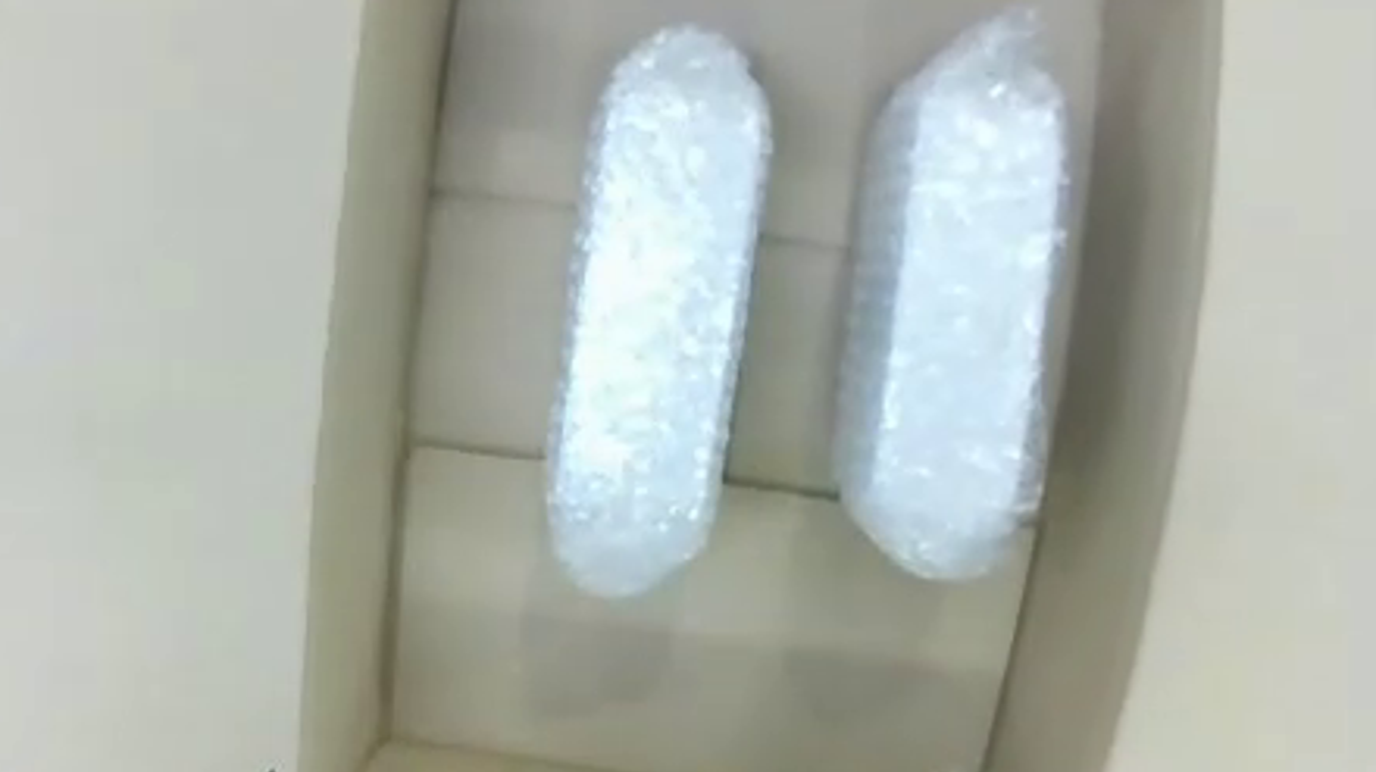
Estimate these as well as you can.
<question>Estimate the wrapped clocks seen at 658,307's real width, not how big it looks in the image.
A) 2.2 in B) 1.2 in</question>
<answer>A)</answer>
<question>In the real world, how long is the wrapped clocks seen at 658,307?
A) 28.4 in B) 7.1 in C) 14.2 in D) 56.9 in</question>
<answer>B)</answer>
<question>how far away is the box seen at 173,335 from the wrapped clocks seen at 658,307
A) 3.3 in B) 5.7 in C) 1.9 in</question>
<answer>B)</answer>
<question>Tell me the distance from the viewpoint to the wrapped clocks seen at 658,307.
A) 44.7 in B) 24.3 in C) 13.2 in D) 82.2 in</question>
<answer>C)</answer>
